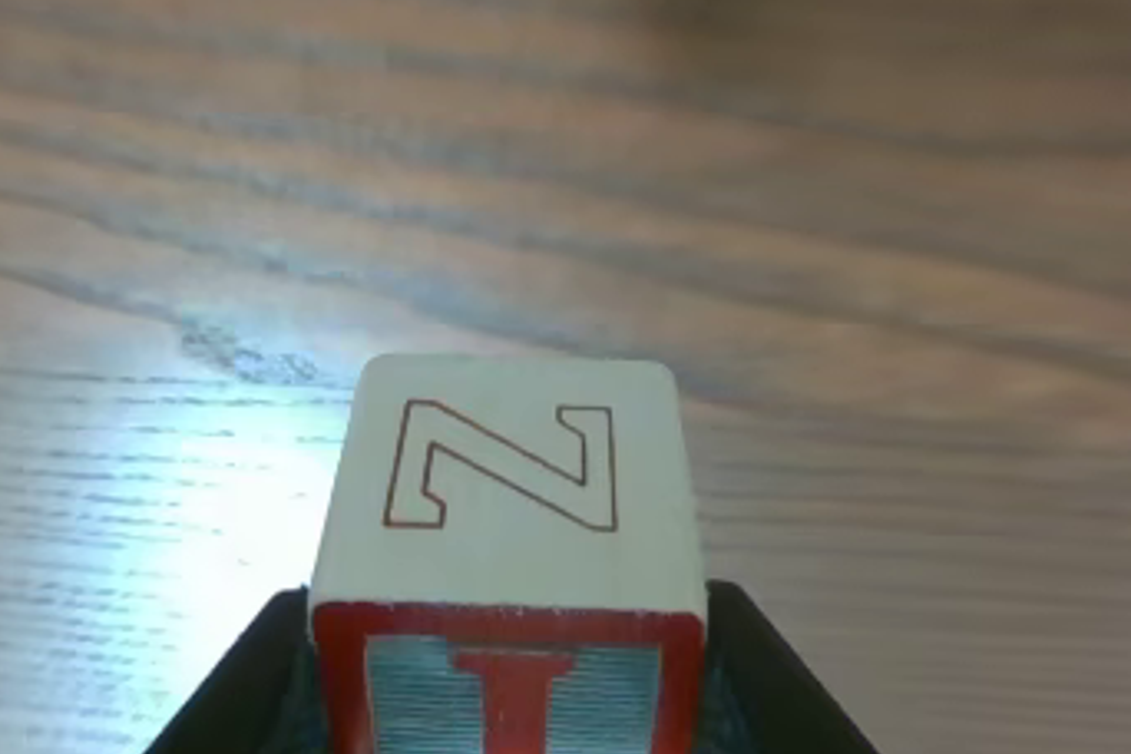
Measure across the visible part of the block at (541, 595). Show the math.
Real size ≈ 2.9 cm
Endpoints: (312, 595), (702, 595)
Apparent size = 702 - 312 = 390 px
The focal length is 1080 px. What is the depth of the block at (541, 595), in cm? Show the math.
Depth = focal length × real size / apparent size = 1080 × 2.9 / 390 = 8.0 cm
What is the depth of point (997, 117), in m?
0.185
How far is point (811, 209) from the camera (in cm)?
19.0
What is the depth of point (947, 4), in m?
0.182
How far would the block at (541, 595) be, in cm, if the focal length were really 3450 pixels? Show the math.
Depth = focal length × real size / apparent size = 3450 × 2.9 / 390 = 25.7 cm
